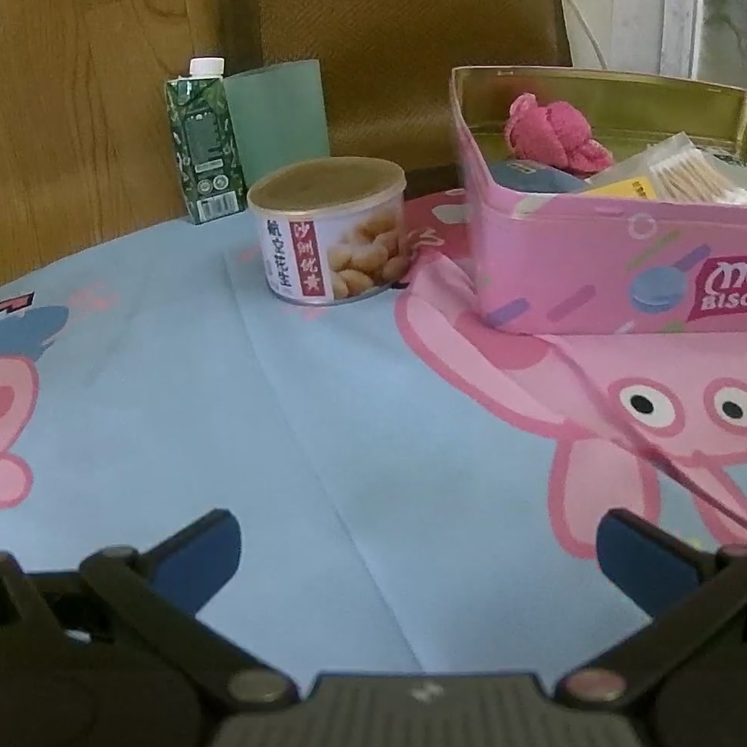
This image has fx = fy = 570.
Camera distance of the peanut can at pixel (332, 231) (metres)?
Looks like 0.264 metres.
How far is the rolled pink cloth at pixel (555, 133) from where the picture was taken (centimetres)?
38.7 centimetres, roughly.
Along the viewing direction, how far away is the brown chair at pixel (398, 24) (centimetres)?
It's 45.3 centimetres away.
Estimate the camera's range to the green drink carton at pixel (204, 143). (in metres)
Roughly 0.389 metres.
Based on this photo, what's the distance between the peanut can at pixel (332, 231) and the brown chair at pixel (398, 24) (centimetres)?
Roughly 31.7 centimetres.
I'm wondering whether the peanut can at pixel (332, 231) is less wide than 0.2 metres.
Yes
